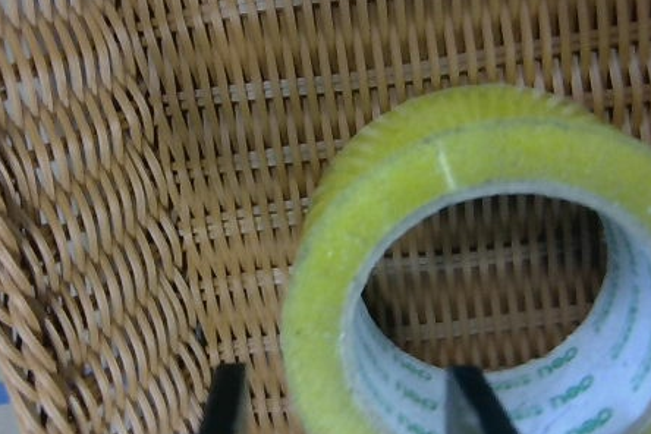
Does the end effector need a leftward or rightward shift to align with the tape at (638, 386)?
Right
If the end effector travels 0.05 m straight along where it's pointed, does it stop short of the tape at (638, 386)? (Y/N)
N
